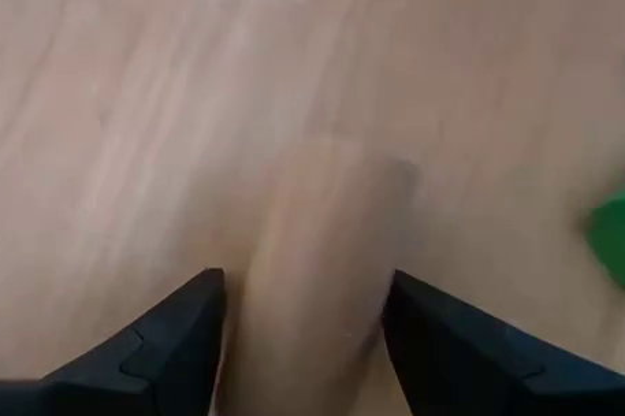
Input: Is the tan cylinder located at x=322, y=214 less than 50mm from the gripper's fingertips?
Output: Yes
